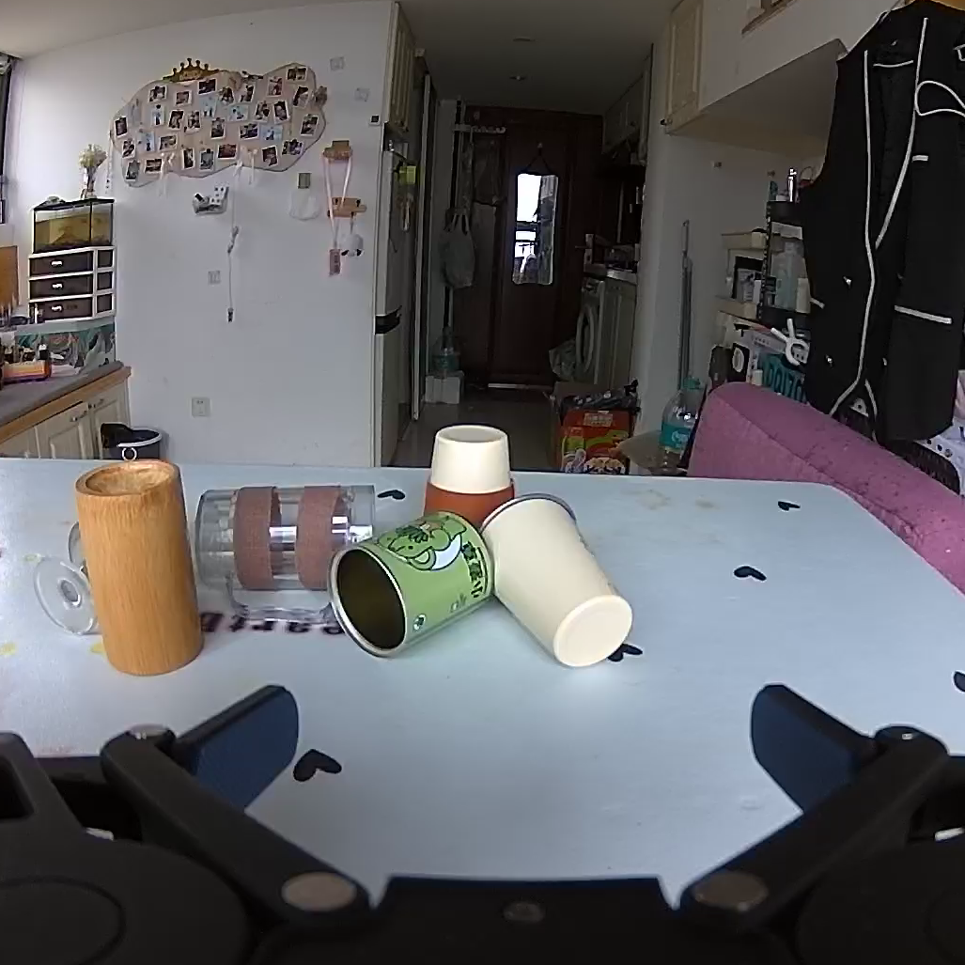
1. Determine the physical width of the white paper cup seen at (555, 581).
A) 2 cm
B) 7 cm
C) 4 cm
B
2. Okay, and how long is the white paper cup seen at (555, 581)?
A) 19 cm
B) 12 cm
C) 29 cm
B
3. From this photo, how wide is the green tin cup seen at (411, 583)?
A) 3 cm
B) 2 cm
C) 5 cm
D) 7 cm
D
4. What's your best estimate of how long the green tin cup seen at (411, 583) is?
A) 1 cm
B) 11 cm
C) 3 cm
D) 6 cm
B
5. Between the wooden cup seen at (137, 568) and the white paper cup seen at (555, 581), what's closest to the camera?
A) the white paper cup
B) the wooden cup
B
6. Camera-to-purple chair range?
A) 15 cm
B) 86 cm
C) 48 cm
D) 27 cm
B
